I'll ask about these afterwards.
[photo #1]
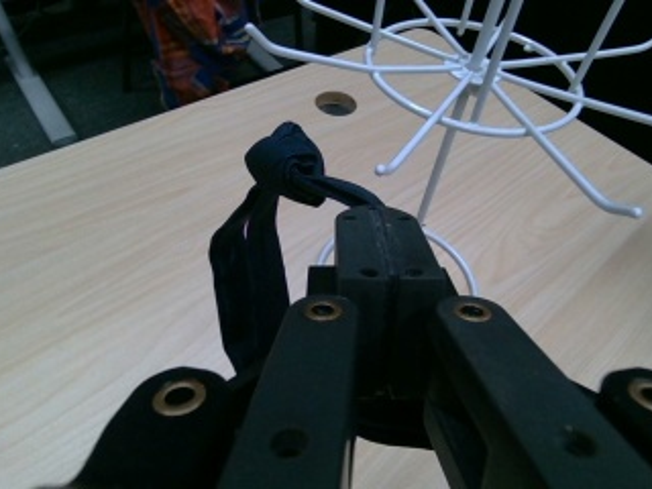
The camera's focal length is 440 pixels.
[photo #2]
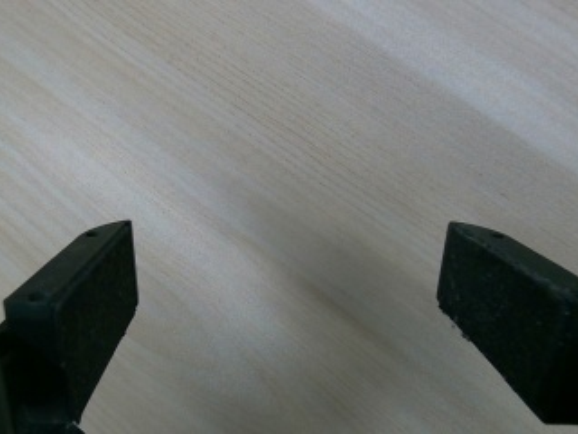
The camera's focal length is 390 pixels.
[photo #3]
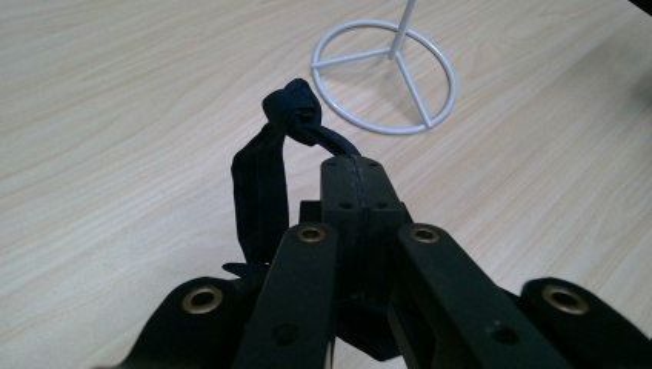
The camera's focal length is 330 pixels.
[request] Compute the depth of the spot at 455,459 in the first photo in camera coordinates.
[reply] around 71mm
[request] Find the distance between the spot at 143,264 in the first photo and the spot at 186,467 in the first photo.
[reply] around 338mm
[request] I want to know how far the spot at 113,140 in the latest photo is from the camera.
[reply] around 249mm
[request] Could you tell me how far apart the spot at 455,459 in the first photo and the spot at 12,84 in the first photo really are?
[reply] around 1877mm
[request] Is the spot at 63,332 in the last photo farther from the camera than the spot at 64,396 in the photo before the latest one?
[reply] yes
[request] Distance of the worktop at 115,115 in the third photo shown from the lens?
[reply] around 259mm
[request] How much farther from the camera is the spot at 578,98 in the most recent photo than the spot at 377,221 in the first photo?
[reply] 221mm
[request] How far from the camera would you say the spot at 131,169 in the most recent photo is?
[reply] around 241mm
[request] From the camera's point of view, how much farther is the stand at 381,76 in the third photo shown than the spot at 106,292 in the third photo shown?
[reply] around 111mm
